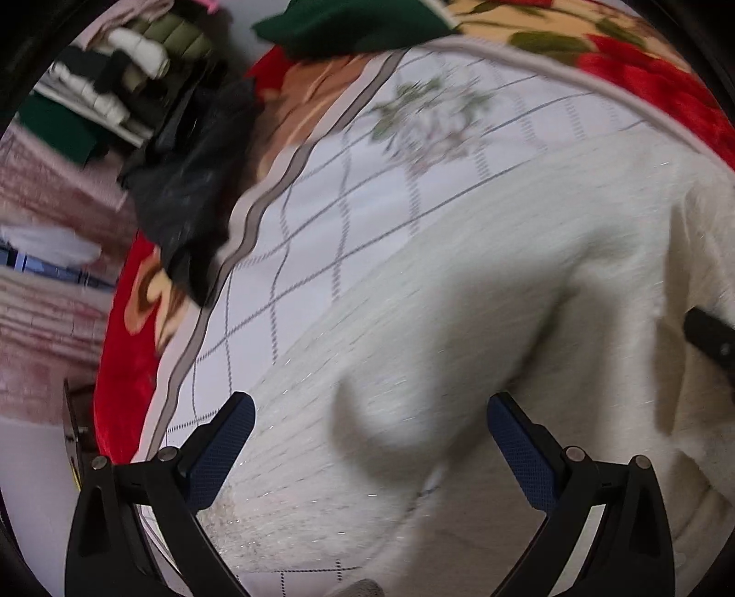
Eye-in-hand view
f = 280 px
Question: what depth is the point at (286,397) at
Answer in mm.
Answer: ~169 mm.

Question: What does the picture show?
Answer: A gripper is over a large cream garment or cloth spread on a white quilted mat with dark lines and a floral print, with red patterned fabric, a black bag and other cloths around it.

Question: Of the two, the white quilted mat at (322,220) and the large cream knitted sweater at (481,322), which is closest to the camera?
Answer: The large cream knitted sweater.

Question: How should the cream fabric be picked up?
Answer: Pinch a raised fold or an edge gently and lift slowly so the fabric doesn't snag or stretch.

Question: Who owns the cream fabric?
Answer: The photo can't tell us that.

